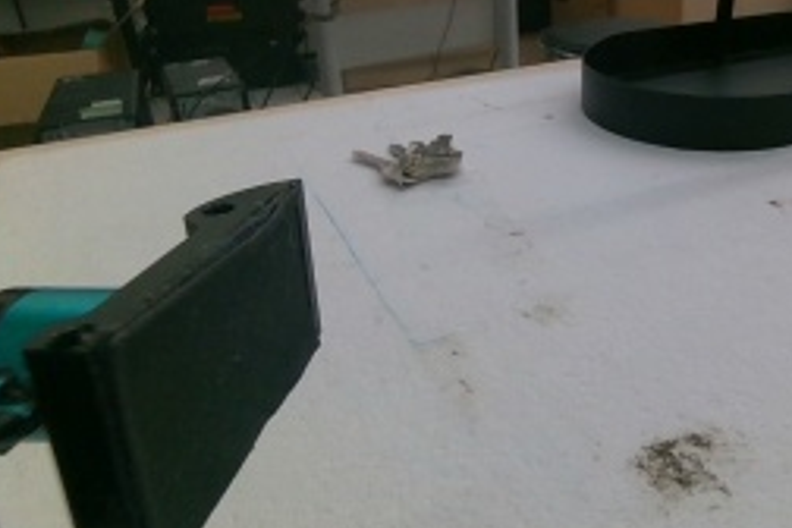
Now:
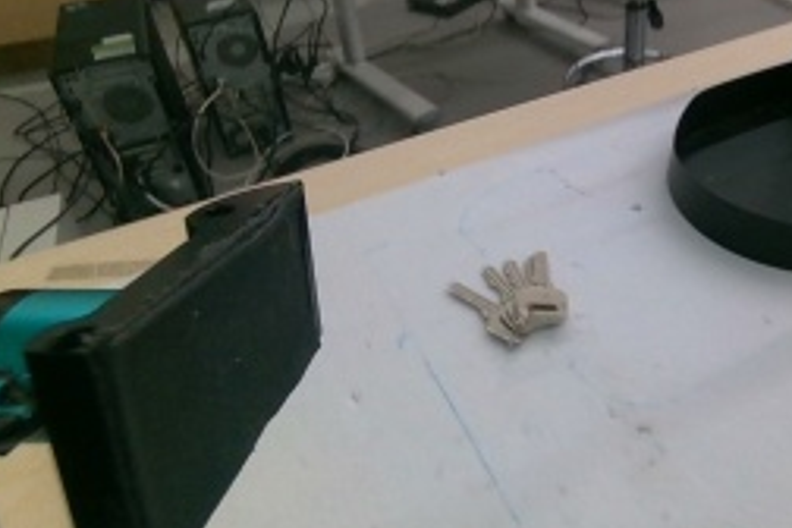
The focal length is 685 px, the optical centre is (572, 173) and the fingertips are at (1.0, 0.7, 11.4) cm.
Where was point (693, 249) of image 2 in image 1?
[595, 138]
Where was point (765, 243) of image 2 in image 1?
[663, 123]
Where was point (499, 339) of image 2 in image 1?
[391, 181]
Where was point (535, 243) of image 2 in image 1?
[445, 133]
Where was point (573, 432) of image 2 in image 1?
[446, 235]
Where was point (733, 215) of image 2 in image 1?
[633, 97]
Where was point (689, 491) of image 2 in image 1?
[551, 268]
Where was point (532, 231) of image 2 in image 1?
[444, 128]
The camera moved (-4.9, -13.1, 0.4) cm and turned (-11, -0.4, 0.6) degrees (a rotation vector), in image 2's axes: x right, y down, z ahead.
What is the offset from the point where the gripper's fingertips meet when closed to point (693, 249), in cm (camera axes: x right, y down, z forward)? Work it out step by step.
Match in image 1: (595, 138)
Lens distortion: small
Corrected for the turn = (595, 138) rotated by (11, 0.4, -0.6) degrees = (599, 3)
Shift in y = 3 − 249 = -246 px
Pixels from centre = 3 − 173 = -170 px
Depth = (focal length × move down − pixels from centre × move ahead) ÷ shift = (685 × (-13.1) − (-170) × 0.4) ÷ (-246) = (-8973.5 − (-68)) ÷ (-246) = -8905.5 ÷ (-246) = 36.2 cm
Right of the camera = (x − centre x) × depth ÷ focal length = (693 − 572) × 36.2 ÷ 685 = 6.4 cm
Down from the camera = (y − centre y) × depth ÷ focal length = (249 − 173) × 36.2 ÷ 685 = 4.0 cm
From the fingertips = (right, down, depth) − fingertips = (6.4, 4.0, 36.2) − (1.0, 0.7, 11.4) = (5.4, 3.3, 24.8) cm
Between the fingers? no
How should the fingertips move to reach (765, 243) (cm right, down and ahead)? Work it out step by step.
Match in image 1: (663, 123)
Lens distortion: small
Corrected for the turn = (663, 123) rotated by (11, 0.4, -0.6) degrees = (670, -14)
Shift in y = -14 − 243 = -257 px
Pixels from centre = -14 − 173 = -187 px
Depth = (focal length × move down − pixels from centre × move ahead) ÷ shift = (685 × (-13.1) − (-187) × 0.4) ÷ (-257) = (-8973.5 − (-74.8)) ÷ (-257) = -8898.7 ÷ (-257) = 34.6 cm
Right of the camera = (x − centre x) × depth ÷ focal length = (765 − 572) × 34.6 ÷ 685 = 9.7 cm
Down from the camera = (y − centre y) × depth ÷ focal length = (243 − 173) × 34.6 ÷ 685 = 3.5 cm
From the fingertips = (right, down, depth) − fingertips = (9.7, 3.5, 34.6) − (1.0, 0.7, 11.4) = (8.7, 2.8, 23.2) cm
Between the fingers? no
